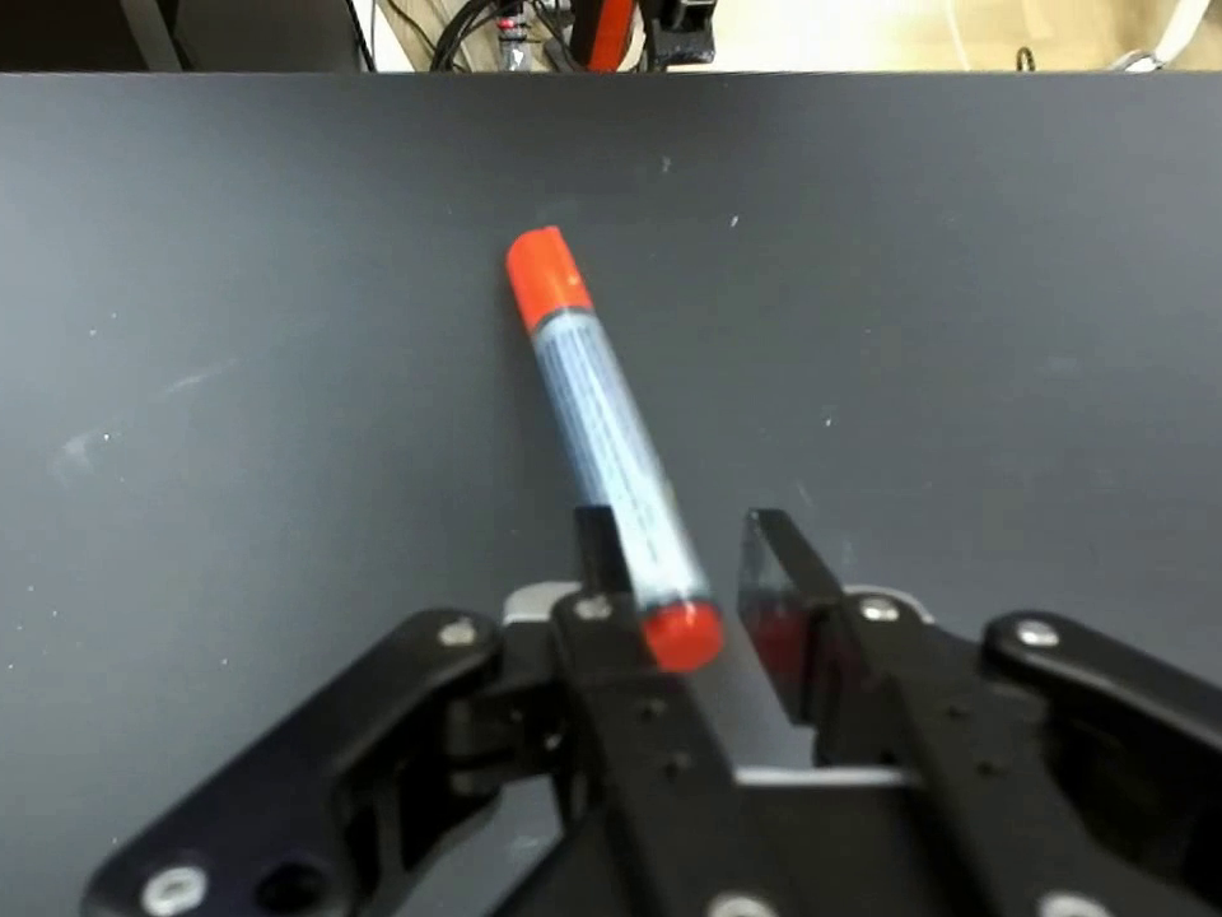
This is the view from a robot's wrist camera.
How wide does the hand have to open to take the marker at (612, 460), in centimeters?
1.8 centimeters
